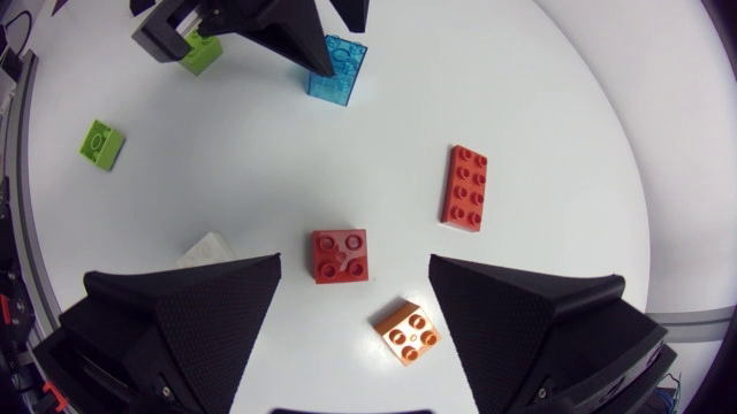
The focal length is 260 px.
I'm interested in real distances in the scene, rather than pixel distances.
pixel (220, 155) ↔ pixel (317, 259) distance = 0.098 m
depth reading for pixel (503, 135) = 0.222 m
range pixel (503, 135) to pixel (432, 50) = 0.109 m
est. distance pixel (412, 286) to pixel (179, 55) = 0.185 m
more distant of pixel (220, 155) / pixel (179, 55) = pixel (220, 155)
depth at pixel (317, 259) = 0.146 m
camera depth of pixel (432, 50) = 0.226 m
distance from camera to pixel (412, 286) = 0.174 m
